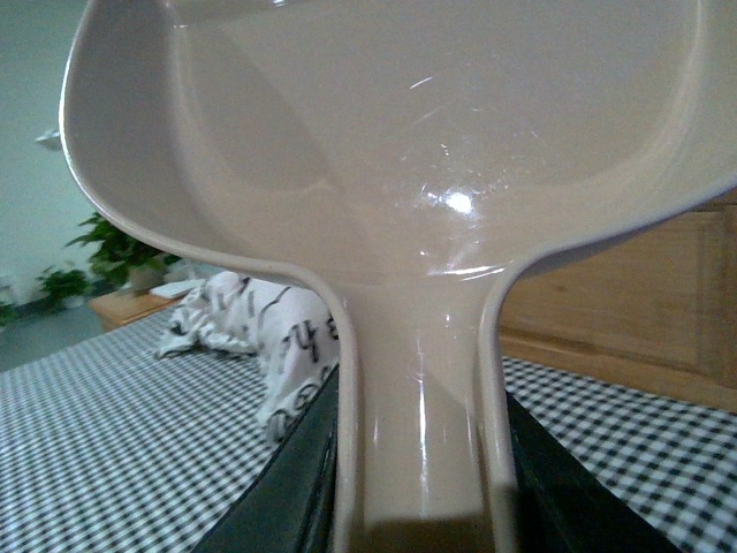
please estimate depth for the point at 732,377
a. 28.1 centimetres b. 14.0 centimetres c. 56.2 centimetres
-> c. 56.2 centimetres
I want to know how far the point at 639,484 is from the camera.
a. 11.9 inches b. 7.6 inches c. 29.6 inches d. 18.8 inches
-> d. 18.8 inches
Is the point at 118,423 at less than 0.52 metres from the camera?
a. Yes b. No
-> b. No
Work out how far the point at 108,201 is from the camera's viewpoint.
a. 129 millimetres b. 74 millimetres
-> a. 129 millimetres
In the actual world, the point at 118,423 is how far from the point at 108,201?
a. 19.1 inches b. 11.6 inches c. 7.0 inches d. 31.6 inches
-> d. 31.6 inches
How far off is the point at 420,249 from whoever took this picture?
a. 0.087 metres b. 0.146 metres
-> b. 0.146 metres
